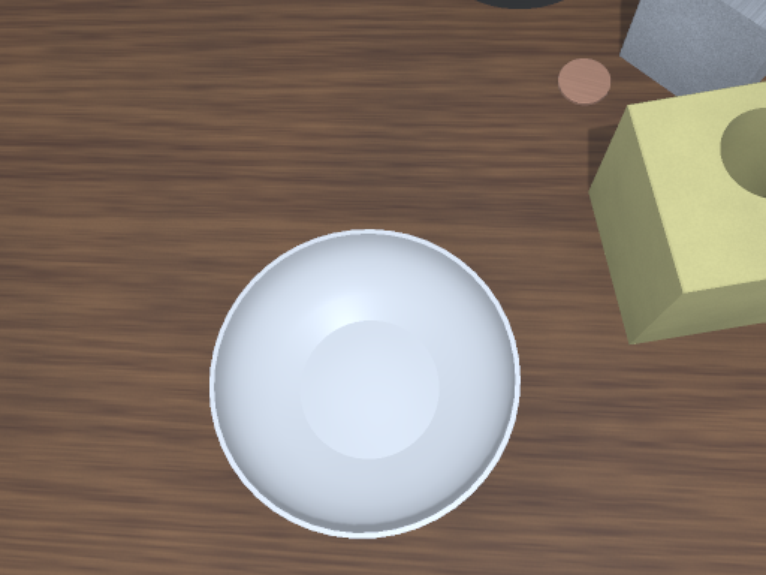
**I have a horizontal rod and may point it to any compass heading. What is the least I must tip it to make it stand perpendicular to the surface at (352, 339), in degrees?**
90

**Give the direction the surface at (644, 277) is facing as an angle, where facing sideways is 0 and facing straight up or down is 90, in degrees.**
0

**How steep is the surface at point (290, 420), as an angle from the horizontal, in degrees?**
22

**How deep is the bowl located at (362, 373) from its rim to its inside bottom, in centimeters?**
2.5

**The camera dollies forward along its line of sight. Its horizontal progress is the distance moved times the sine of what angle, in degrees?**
18

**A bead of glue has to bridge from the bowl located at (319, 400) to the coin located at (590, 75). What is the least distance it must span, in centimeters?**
9.2

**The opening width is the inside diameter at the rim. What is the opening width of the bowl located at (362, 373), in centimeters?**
9.9

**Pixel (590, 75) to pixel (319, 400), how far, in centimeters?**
16.8

